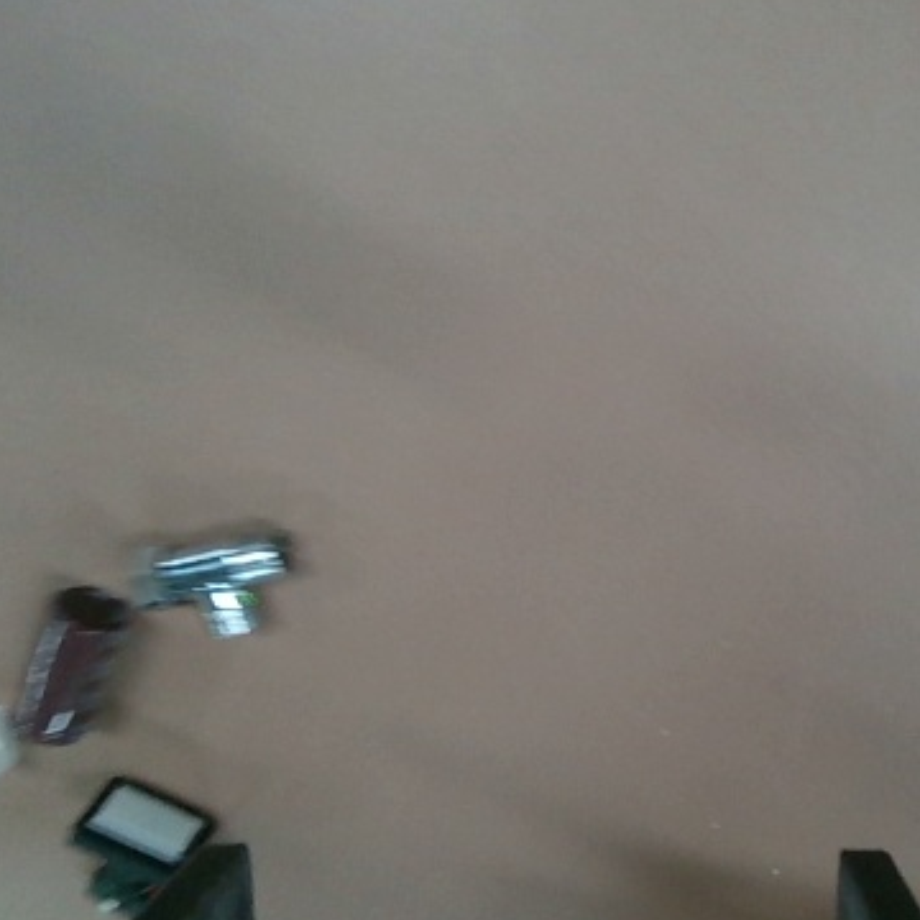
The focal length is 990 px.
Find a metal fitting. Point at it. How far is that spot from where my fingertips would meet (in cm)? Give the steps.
Where the fingertips would meet: pixel (543, 904), depth ≈ 16.4 cm
Metal fitting: pixel (215, 576), depth ≈ 37.9 cm
Ahead = object depth - fingertip depth = 37.9 - 16.4 = 21.5 cm
Right of the fingertips ≈ -13.9 cm
Down from the fingertips ≈ -4.4 cm
Straight-line distance = √(ahead² + right² + down²) = √(21.5² + (-13.9)² + (-4.4)²) = 26.0 cm
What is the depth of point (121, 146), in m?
0.343
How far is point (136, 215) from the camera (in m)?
0.350
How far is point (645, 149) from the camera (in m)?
0.335
